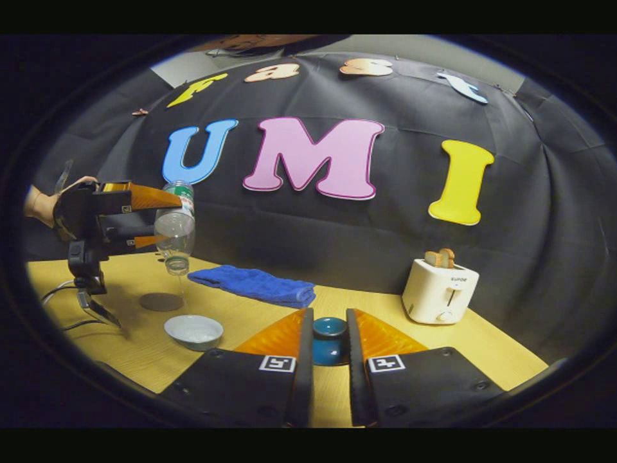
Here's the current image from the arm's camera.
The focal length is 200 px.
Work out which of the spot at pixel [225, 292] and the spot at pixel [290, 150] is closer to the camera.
the spot at pixel [225, 292]
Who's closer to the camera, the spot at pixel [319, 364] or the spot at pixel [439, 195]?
the spot at pixel [319, 364]
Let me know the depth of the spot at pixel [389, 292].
20.8 inches
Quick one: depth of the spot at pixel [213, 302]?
13.9 inches
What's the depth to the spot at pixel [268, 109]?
19.6 inches
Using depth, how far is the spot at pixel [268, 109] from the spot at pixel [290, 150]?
8.7 inches
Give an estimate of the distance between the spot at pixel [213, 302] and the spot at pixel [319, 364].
13.6 inches
